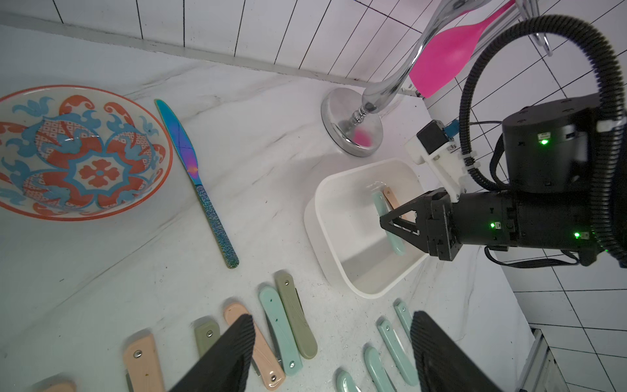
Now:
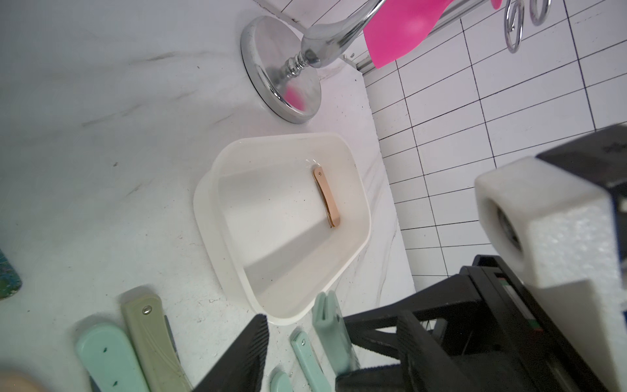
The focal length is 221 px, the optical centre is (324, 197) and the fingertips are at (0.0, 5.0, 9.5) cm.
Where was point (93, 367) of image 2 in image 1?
[267, 309]
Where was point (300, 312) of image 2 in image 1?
[381, 291]
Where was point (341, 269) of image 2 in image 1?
[413, 264]
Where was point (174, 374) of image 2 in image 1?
[303, 323]
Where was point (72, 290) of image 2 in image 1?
[255, 267]
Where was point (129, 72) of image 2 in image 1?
[267, 151]
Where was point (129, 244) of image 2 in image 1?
[275, 245]
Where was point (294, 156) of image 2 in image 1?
[365, 182]
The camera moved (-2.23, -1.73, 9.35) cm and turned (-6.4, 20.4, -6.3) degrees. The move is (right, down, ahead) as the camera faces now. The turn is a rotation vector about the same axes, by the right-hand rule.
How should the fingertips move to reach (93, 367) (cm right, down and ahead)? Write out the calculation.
Match in image 1: (267, 309)
Lens distortion: small
With the camera's turn undone = (267, 309) rotated by (6.4, -20.4, 6.3) degrees = (163, 284)
Parallax in y = 284 - 367 = -83 px
Pixels from centre = 284 - 197 = 87 px
Depth = (focal length * move down - pixels from centre * move ahead) / parallax = (221 * (-1.73) - 87 * 9.35) / (-83) = (-382.33 - 813.45) / (-83) = -1195.78 / (-83) = 14.4 cm
Right of the camera ~ -15.2 cm
Down from the camera ~ 10.4 cm
Offset = (right, down, depth) - fingertips = (-15.2, 10.4, 14.4) - (0.0, 5.0, 9.5) = (-15.2, 5.4, 4.9) cm
Would the fingertips close on that exact spot? no
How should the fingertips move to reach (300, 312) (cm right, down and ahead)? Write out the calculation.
Match in image 1: (381, 291)
Lens distortion: small
With the camera's turn undone = (381, 291) rotated by (6.4, -20.4, 6.3) degrees = (292, 263)
Parallax in y = 263 - 312 = -49 px
Pixels from centre = 263 - 197 = 66 px
Depth = (focal length * move down - pixels from centre * move ahead) / parallax = (221 * (-1.73) - 66 * 9.35) / (-49) = (-382.33 - 617.1) / (-49) = -999.43 / (-49) = 20.4 cm
Right of the camera ~ -2.2 cm
Down from the camera ~ 10.0 cm
Offset = (right, down, depth) - fingertips = (-2.2, 10.0, 20.4) - (0.0, 5.0, 9.5) = (-2.2, 5.0, 10.9) cm
Would the fingertips close on that exact spot? no
